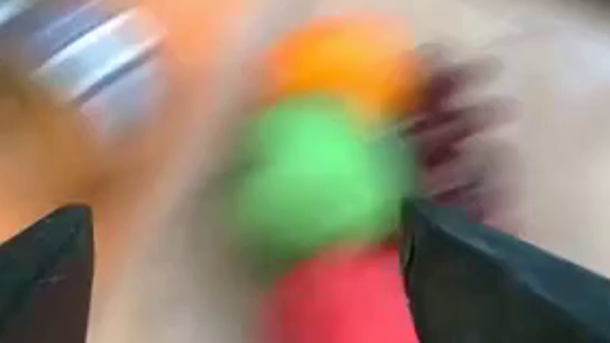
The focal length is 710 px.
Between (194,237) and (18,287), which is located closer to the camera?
(18,287)

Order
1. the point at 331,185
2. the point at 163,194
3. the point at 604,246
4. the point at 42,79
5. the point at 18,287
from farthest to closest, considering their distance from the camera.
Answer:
the point at 604,246 > the point at 163,194 > the point at 331,185 > the point at 42,79 > the point at 18,287

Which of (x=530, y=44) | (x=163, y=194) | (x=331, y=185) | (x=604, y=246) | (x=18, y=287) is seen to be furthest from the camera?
(x=530, y=44)

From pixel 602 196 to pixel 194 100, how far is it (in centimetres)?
28.0

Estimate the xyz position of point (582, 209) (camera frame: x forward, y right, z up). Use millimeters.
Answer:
(490, 173, -22)

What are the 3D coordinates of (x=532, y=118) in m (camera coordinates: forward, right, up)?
(0.529, 0.157, 0.039)

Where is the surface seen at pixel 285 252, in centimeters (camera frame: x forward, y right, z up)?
(32.4, -1.0, -3.6)

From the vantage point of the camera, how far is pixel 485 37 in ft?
1.860

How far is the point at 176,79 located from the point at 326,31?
0.094 meters

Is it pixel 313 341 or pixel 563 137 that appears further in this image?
pixel 563 137

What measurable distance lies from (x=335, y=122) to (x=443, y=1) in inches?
11.19

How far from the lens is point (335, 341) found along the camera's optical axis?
0.280 metres

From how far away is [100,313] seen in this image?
0.315 meters

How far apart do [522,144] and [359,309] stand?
25.5 cm

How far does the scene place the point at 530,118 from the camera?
0.528m

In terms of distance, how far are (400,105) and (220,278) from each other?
0.130 metres

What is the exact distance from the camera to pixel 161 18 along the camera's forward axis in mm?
429

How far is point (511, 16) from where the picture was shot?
598 millimetres

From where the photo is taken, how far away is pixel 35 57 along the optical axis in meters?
0.274

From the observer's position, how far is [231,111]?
41.7cm

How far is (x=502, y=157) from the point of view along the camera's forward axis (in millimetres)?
490

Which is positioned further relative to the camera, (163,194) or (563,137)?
(563,137)

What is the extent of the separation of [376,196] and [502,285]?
0.244 metres
